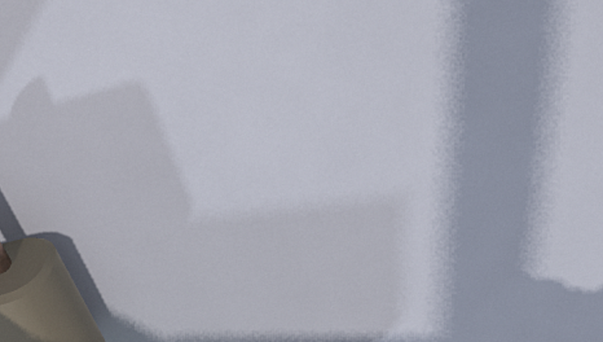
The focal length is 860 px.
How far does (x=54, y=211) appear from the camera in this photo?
162 millimetres

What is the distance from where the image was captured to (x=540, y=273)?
18.3 cm

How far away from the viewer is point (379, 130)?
0.523ft

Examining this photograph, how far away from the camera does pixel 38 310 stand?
153mm

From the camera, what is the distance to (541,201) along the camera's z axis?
0.565 ft

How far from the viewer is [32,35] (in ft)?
0.466

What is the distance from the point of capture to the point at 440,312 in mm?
187

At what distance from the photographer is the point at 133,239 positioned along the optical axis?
0.551ft
